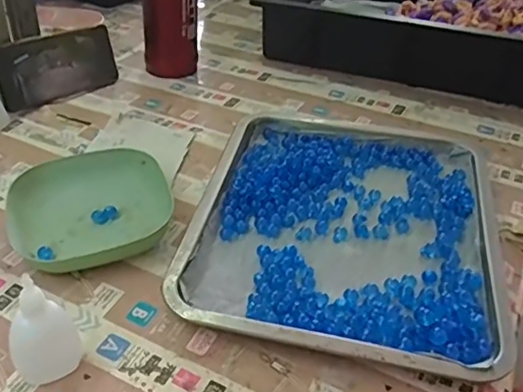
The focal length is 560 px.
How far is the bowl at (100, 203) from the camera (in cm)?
53.1
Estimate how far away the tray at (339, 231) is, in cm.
52.5
